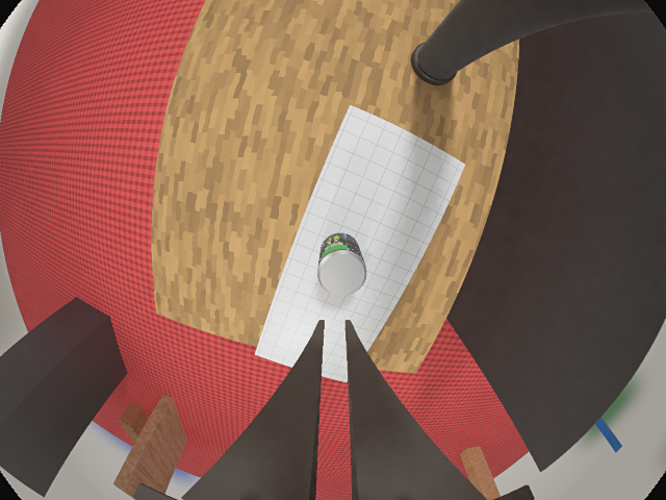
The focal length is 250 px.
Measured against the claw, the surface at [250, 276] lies left.
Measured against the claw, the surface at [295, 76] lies left.
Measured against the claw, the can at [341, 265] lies right.
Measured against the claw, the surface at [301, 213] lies left.
